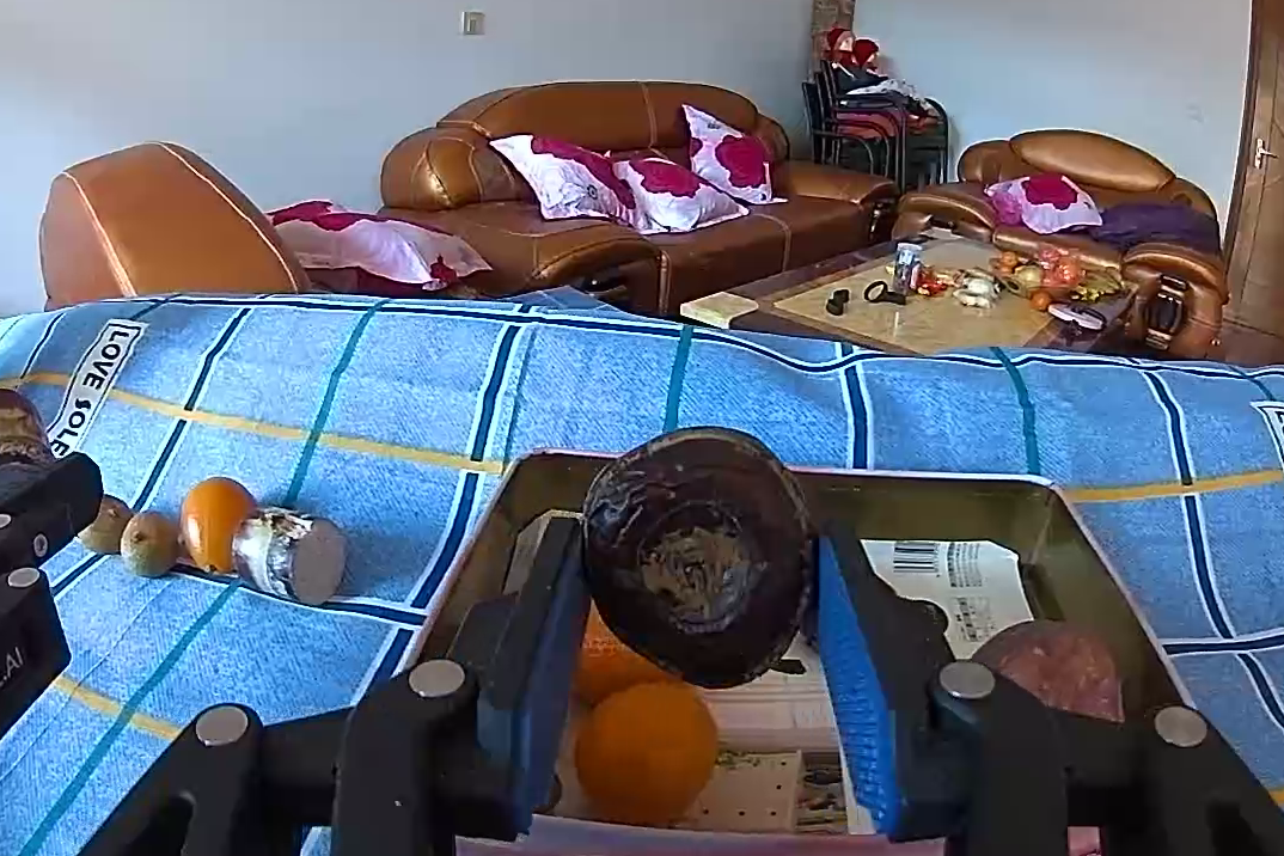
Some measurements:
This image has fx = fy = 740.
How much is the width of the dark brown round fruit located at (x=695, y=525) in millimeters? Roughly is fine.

The dark brown round fruit located at (x=695, y=525): about 35 mm.

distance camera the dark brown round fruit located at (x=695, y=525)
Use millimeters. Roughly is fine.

I'd estimate 109 mm.

